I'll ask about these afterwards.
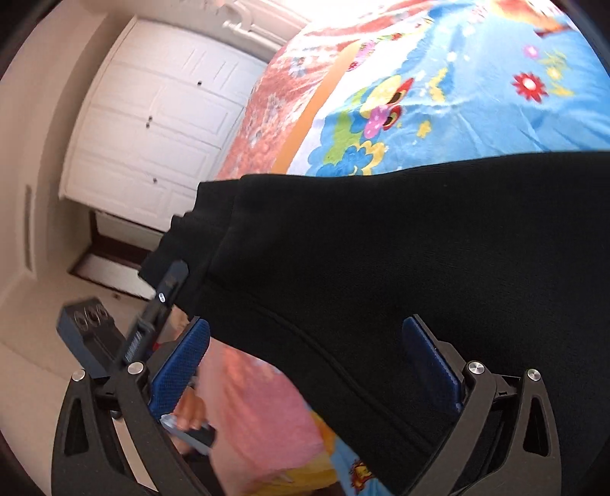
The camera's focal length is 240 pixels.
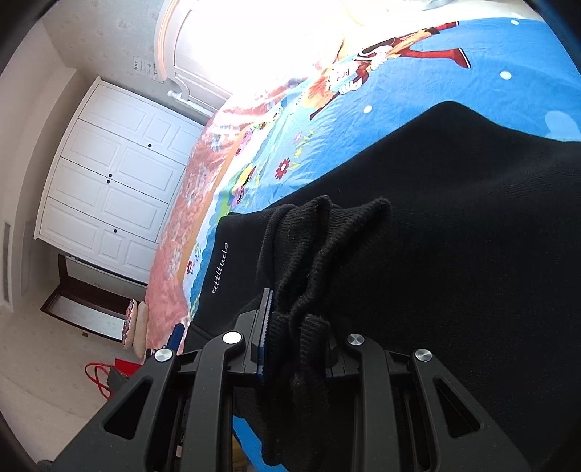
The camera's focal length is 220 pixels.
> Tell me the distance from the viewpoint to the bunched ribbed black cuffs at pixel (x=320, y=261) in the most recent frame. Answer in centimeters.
Maybe 10.7 centimetres.
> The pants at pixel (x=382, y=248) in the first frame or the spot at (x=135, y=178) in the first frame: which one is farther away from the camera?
Probably the spot at (x=135, y=178) in the first frame.
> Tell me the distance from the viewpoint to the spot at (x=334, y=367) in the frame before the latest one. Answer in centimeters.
Roughly 17.0 centimetres from the viewpoint.
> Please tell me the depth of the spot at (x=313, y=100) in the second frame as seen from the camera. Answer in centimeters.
That's 34.6 centimetres.
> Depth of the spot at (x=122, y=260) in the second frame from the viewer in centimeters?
It's about 177.6 centimetres away.
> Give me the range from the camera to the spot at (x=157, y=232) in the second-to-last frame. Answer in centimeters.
Around 188.9 centimetres.
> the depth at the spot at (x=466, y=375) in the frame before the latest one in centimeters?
Roughly 6.0 centimetres from the viewpoint.
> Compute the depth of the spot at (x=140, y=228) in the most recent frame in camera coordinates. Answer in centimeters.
182.6 centimetres.
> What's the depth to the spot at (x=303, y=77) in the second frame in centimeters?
Approximately 43.8 centimetres.
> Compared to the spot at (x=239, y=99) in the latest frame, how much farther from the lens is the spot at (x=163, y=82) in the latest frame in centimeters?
32.2 centimetres more distance.
